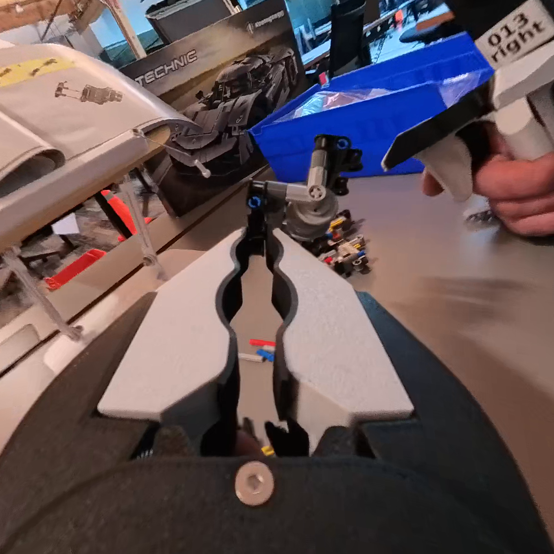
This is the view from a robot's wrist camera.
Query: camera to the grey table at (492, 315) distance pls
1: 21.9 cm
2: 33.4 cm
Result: 1: 21.9 cm
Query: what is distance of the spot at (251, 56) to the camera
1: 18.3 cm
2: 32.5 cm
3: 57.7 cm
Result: 3: 57.7 cm
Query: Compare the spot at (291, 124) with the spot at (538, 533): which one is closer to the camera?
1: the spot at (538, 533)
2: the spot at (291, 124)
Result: 1: the spot at (538, 533)
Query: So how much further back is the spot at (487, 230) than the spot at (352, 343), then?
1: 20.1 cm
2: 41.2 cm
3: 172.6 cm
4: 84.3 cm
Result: 1: 20.1 cm
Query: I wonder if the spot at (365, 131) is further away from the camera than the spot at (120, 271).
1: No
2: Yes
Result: 1: No
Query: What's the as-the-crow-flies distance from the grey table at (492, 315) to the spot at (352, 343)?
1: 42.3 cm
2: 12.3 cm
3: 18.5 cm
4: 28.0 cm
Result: 3: 18.5 cm
